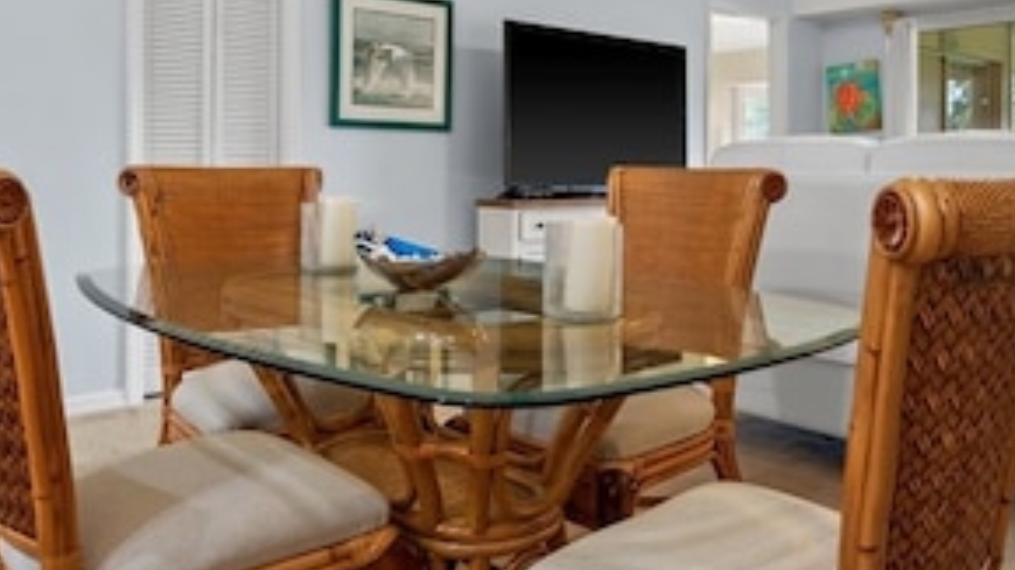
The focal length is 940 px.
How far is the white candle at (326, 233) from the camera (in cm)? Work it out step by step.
Endpoints: (329, 195), (329, 272)
Physical span ≈ 16.2 cm
Span in pixels = 272 − 195 = 77 px
Distance = focal length × physical span / span in pixels = 940 × 16.2 / 77 = 197.8 cm
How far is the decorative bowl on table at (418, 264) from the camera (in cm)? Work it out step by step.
Endpoints: (358, 249), (479, 261)
Physical span ≈ 21.7 cm
Span in pixels = √((479 − 358)² + (261 − 249)²) = 122 px
Distance = focal length × physical span / span in pixels = 940 × 21.7 / 122 = 167.2 cm
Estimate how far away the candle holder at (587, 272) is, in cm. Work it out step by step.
Endpoints: (582, 209), (582, 321)
Physical span ≈ 17.5 cm
Span in pixels = 321 − 209 = 112 px
Distance = focal length × physical span / span in pixels = 940 × 17.5 / 112 = 146.9 cm
